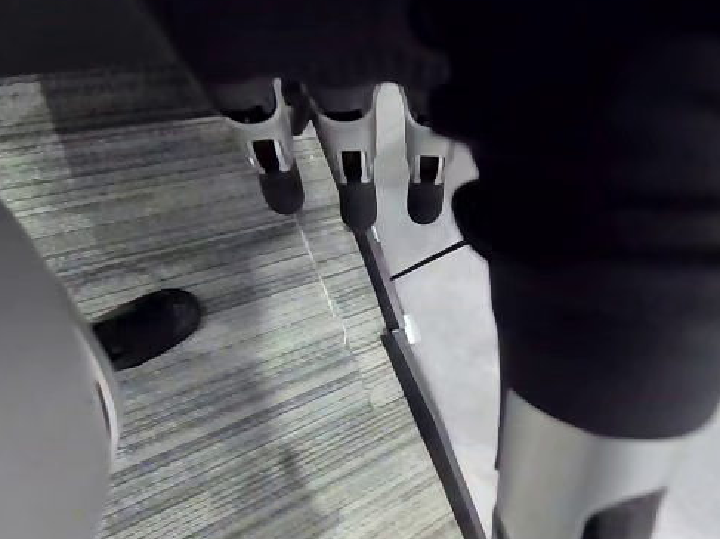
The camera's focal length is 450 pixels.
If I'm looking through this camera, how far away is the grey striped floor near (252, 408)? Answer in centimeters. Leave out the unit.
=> 58.9
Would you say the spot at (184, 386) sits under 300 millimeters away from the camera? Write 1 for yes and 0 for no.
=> 0
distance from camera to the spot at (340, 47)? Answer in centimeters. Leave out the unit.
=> 7.7
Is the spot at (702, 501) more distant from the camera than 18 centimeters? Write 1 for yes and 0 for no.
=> 1
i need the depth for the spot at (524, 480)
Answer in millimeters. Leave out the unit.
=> 61
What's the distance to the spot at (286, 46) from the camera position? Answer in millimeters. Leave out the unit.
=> 80
